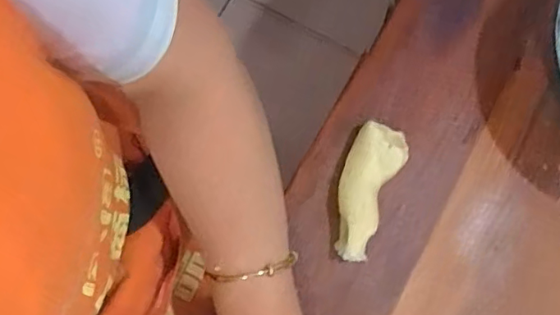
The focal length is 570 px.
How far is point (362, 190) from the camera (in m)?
0.432
